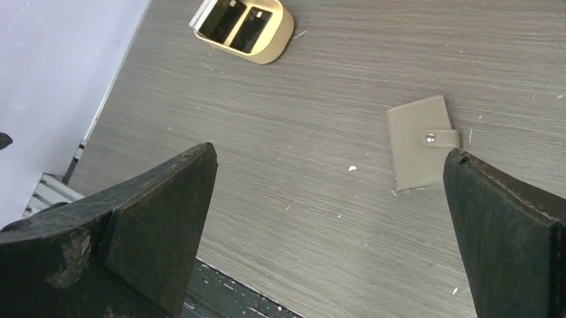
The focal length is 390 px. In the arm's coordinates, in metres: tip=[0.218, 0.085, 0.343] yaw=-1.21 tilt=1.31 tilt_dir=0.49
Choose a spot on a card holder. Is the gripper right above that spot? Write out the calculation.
Card holder: at (424, 136)
Going straight down, the gripper lands at: (464, 230)
Gap right in the picture ≈ -0.029 m
Gap up in the picture ≈ 0.105 m
Picture right, in the arm's axes = (cos(yaw), sin(yaw)) = (cos(-1.21), sin(-1.21)) = (0.353, -0.936)
Picture up, in the arm's axes = (-sin(yaw), cos(yaw)) = (0.936, 0.353)
Move = gap right · picture right + gap up · picture up = -0.029 · (0.353, -0.936) + 0.105 · (0.936, 0.353) = (0.088, 0.064) m
New position = tip + move = (0.218, 0.085) + (0.088, 0.064) = (0.306, 0.149) m
Distance to move = √(0.088² + 0.064²) = 0.109 m
Lined up (within 0.02 m)? 0.109 ≥ 0.02, so no
